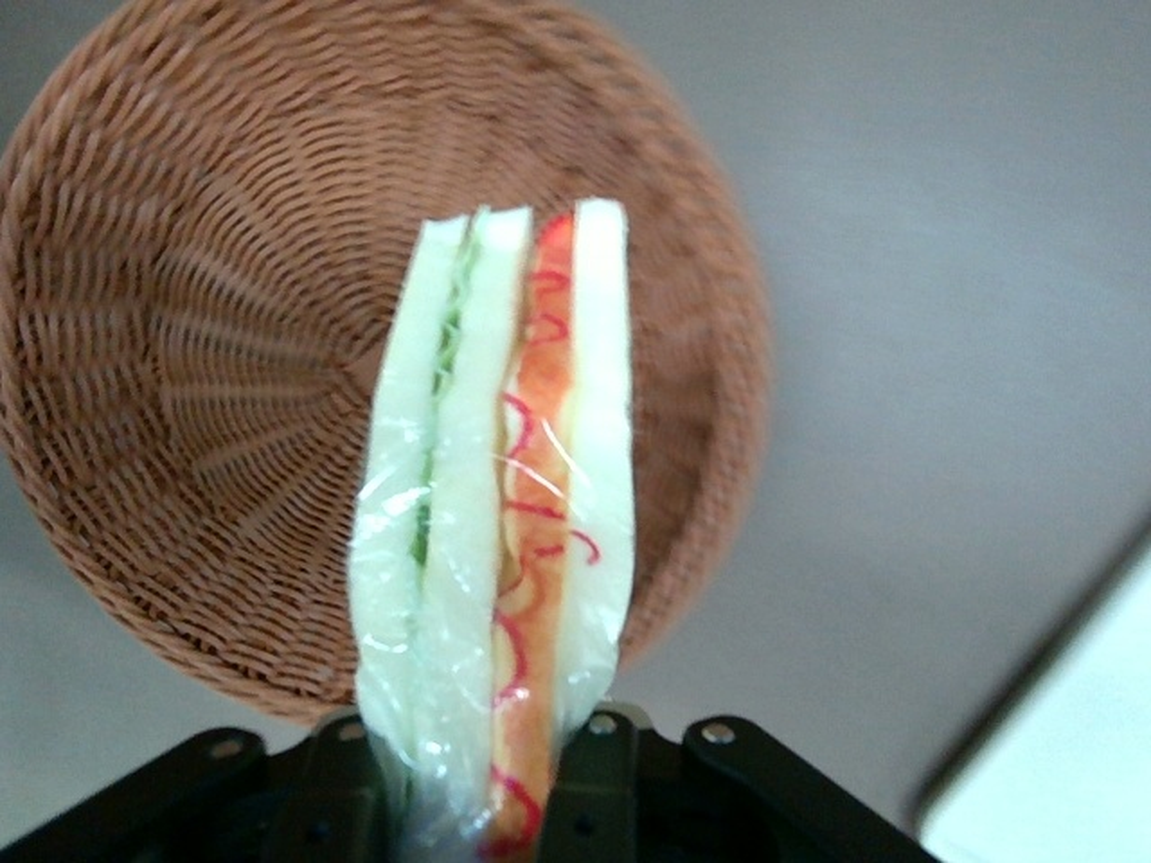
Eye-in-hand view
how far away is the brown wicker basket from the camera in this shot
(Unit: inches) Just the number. 11.0
